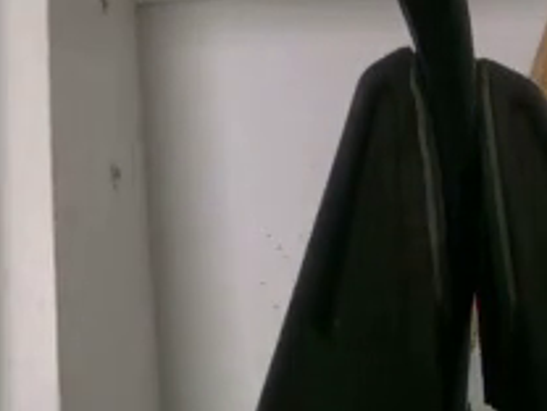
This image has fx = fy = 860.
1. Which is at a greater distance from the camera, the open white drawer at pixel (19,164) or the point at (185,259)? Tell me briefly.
Farther: the point at (185,259)
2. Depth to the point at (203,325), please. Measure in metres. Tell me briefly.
Roughly 0.342 metres from the viewpoint.
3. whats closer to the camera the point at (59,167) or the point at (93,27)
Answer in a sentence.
The point at (59,167) is in front.
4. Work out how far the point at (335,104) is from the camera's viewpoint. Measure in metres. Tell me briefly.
0.347 metres.
